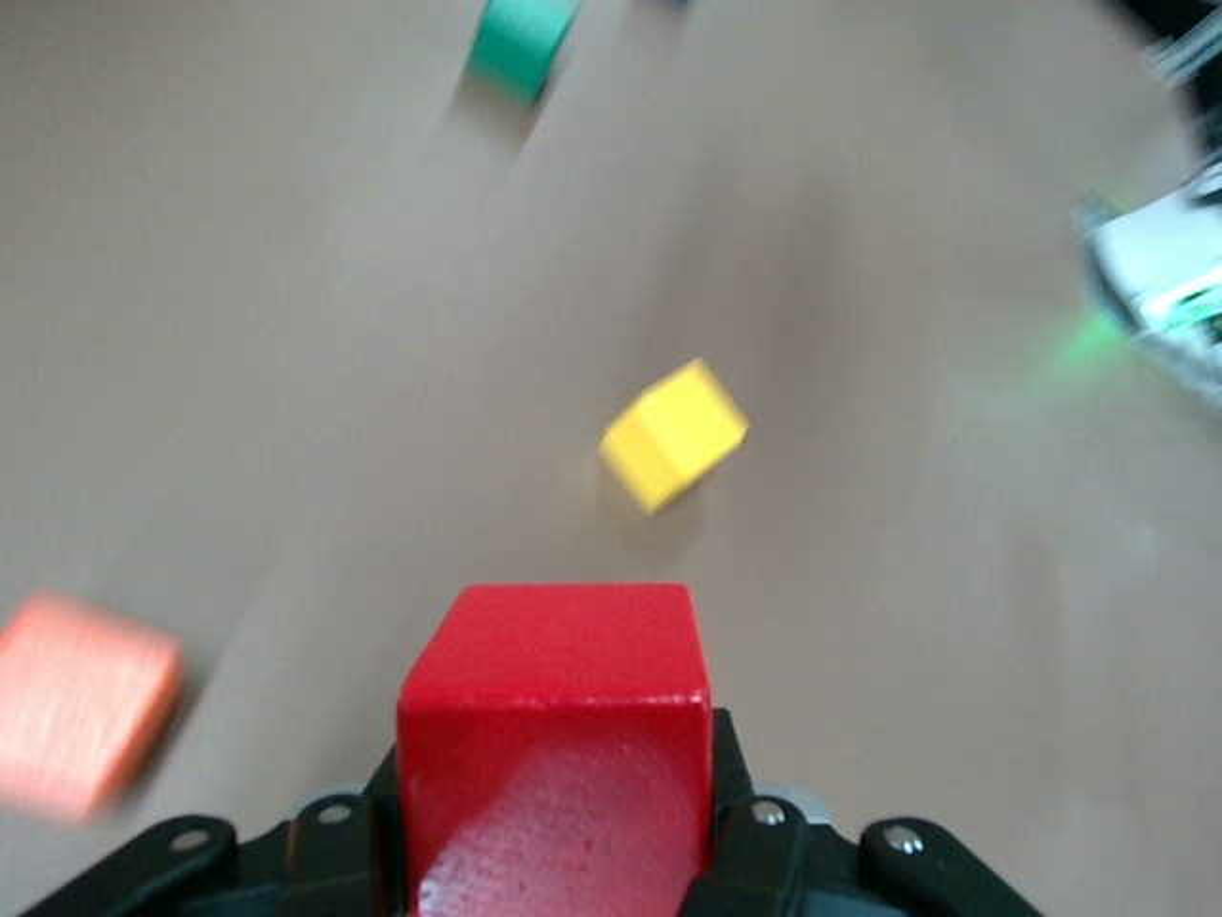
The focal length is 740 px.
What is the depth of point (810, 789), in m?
0.400
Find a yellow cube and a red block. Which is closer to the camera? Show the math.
Yellow cube: pixel (673, 434), depth ≈ 40.2 cm
Red block: pixel (552, 707), depth ≈ 10.6 cm
Compare the depths: 10.6 < 40.2
Closer: red block
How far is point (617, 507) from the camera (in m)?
0.419
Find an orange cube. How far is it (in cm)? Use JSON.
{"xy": [79, 700], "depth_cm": 23.8}
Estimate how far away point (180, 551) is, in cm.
31.3
